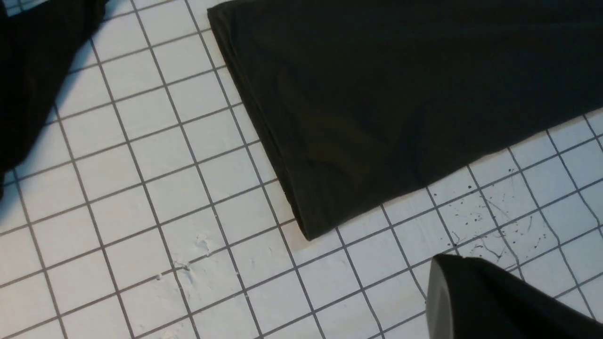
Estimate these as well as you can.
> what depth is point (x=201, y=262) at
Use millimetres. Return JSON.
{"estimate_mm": 363}
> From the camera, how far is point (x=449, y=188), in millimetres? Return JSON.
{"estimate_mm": 406}
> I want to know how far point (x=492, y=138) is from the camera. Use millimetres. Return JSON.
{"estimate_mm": 418}
